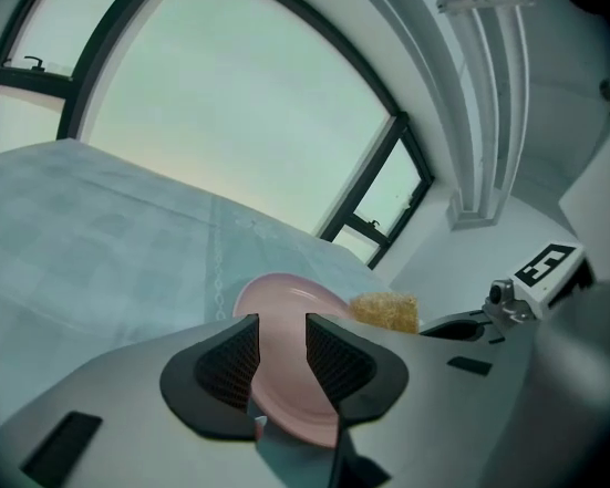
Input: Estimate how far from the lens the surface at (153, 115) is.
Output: 17.3 in from the camera.
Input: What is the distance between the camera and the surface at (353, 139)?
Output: Close to 38.1 in.
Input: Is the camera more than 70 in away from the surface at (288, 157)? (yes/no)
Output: no
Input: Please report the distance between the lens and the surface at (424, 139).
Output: I'd estimate 42.1 in.
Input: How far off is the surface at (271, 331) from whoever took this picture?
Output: About 7.8 in.
